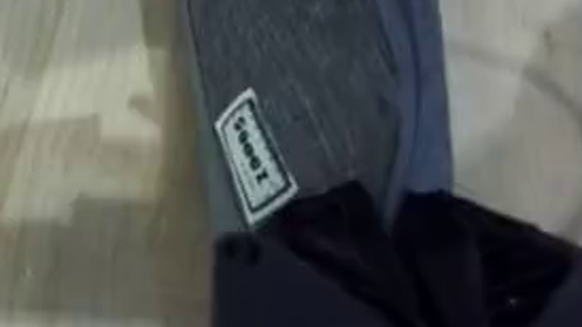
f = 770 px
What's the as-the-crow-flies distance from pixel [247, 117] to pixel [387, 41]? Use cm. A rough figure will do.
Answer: Estimated: 5 centimetres.
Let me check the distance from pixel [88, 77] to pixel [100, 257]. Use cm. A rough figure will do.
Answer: Roughly 7 centimetres in a straight line.
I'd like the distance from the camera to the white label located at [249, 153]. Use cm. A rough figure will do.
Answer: Estimated at 24 centimetres.
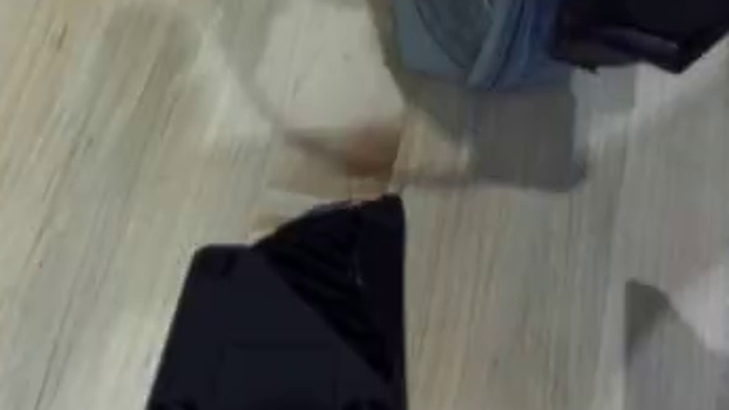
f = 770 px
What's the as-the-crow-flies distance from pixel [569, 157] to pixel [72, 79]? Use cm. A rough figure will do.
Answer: Estimated: 20 centimetres.
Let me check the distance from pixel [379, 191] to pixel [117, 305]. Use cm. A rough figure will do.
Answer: Roughly 10 centimetres in a straight line.
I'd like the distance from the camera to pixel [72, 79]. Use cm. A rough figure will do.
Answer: Estimated at 31 centimetres.
